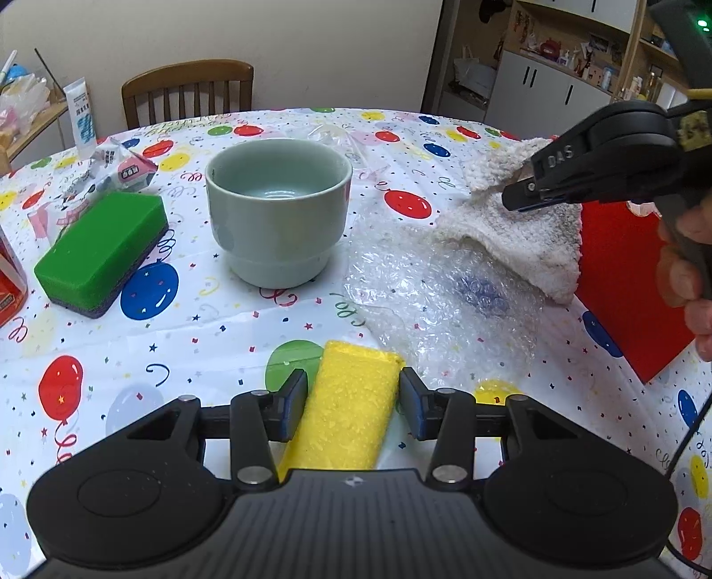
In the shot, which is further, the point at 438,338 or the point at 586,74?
the point at 586,74

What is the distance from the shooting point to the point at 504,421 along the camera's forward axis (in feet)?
0.297

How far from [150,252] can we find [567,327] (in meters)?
0.332

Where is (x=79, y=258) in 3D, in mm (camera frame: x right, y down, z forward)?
(-186, -26, 169)

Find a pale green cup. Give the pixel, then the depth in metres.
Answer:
(278, 209), 0.158 metres

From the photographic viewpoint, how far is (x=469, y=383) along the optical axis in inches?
7.15

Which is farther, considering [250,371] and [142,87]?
[142,87]

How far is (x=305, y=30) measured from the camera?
85.7 cm

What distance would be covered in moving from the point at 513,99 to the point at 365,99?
1557mm

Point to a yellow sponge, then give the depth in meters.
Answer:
(347, 401), 0.134 meters

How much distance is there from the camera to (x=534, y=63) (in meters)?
1.639

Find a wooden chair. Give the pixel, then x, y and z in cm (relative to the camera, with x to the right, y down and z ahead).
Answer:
(188, 75), at (-52.1, -70.2, 79.1)

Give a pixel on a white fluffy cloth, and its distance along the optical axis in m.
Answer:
(512, 241), 0.257 m

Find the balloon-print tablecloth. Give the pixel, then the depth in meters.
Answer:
[187,330], 0.183 meters

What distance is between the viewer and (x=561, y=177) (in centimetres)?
12.5

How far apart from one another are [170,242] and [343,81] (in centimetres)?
112.0

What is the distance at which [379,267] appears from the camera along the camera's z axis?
24.0 cm

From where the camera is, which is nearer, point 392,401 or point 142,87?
point 392,401

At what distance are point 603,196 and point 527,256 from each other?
0.111 metres

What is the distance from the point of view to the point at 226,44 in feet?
2.610

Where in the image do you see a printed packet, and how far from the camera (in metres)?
(120, 169), 0.229 metres

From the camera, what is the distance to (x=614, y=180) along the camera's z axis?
111mm

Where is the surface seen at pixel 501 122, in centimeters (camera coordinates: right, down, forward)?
(114.5, -134.0, 213.2)
